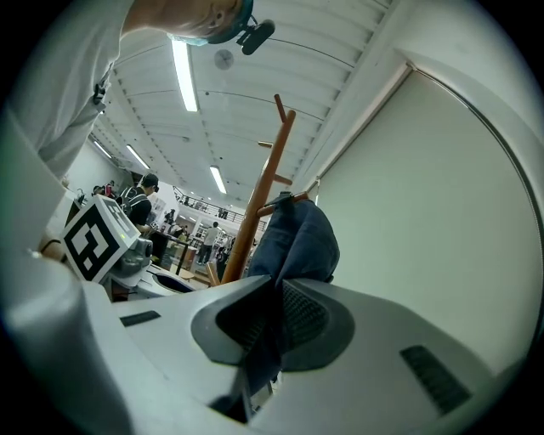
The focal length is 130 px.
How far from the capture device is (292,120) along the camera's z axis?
0.368m

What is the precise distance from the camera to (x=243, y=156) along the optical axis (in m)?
2.335

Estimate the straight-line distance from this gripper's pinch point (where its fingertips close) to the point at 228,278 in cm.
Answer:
12.5

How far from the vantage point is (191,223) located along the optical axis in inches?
144.27

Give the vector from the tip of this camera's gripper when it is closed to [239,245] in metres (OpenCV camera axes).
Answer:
(-0.056, 0.003, 0.108)

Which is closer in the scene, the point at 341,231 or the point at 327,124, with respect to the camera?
the point at 341,231

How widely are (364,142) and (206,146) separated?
2.662 meters

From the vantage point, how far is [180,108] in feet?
4.783

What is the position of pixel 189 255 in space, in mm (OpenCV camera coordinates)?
(-2472, 1196, 3184)

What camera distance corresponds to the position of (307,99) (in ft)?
3.764

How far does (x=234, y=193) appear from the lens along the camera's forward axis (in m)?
3.514

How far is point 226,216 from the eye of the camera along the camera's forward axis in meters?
3.604

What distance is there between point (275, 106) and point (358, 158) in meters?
1.145

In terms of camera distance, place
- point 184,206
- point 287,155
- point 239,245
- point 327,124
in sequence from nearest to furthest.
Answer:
1. point 239,245
2. point 327,124
3. point 287,155
4. point 184,206

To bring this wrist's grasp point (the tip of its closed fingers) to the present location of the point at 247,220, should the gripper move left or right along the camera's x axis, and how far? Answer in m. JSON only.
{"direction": "left", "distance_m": 0.044}

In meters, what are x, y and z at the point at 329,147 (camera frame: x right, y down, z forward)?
(0.660, -0.813, 1.405)

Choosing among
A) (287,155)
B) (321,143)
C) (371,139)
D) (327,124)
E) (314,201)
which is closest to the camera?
(371,139)

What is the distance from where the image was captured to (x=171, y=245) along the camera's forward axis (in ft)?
6.760

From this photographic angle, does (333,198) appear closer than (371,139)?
No

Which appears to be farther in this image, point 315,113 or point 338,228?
point 315,113

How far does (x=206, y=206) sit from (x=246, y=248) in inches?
155.22

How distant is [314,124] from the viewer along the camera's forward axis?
1418 millimetres

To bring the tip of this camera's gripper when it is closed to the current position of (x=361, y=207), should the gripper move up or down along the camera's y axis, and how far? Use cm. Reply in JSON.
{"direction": "up", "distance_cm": 9.6}

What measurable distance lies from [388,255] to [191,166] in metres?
4.179

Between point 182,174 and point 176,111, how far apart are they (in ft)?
8.388

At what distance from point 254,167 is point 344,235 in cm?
220.3

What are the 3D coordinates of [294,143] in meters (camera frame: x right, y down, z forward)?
(0.288, -1.065, 1.786)
